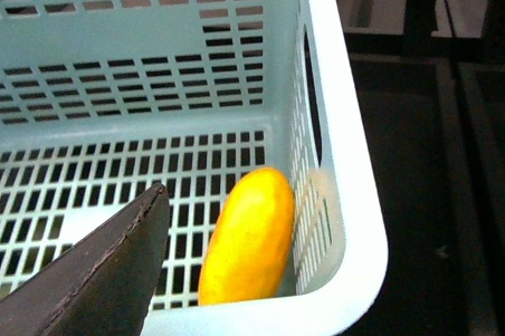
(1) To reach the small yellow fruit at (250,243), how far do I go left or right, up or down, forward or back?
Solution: Left 0.048 metres / down 0.146 metres / forward 0.121 metres.
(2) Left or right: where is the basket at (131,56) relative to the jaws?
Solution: Left.
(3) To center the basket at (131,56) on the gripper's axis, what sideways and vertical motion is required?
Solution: Left 0.167 metres / down 0.087 metres.
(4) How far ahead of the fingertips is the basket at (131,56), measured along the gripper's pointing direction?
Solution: 0.277 metres.
